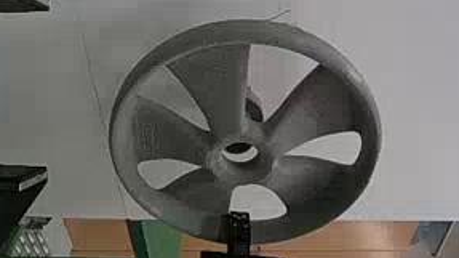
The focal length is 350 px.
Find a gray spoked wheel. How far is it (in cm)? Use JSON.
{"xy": [328, 106], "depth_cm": 35.4}
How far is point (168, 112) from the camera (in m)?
0.39
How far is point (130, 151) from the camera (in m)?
0.40
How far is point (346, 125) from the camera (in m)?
0.36
